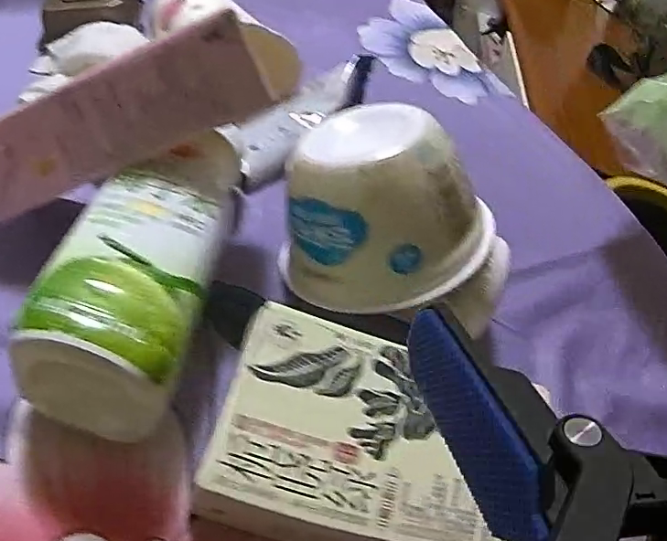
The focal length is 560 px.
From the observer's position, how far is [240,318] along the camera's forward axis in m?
0.227

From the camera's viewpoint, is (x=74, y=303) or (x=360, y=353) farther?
(x=360, y=353)

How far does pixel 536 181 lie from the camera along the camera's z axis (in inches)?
13.87

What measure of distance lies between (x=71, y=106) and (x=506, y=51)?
1071 millimetres

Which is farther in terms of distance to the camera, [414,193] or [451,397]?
[414,193]

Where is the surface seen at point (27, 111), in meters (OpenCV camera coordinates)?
(-0.107, -0.055, 0.172)

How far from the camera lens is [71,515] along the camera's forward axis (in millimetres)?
156

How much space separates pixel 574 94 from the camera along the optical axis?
91.2 cm

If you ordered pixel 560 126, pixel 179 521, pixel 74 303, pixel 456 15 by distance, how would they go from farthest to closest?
pixel 456 15 > pixel 560 126 > pixel 179 521 > pixel 74 303

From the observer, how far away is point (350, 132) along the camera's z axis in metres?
0.211

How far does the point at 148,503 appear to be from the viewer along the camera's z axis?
168 mm

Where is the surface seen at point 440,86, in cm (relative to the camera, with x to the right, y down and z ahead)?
(8.5, -13.4, 40.5)

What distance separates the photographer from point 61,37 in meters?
0.302

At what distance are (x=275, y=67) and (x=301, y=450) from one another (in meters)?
0.220

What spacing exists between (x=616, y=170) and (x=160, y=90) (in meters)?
0.775

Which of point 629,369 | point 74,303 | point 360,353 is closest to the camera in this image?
point 74,303

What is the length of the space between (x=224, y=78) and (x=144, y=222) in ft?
0.189

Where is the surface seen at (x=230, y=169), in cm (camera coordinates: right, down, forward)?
(-4.2, -4.1, 22.5)

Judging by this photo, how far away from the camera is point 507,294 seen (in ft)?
0.916

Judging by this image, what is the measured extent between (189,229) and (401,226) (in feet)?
0.241

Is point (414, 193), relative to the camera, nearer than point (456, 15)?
Yes

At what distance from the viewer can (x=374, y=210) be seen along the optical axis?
0.197 meters

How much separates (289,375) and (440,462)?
58 mm
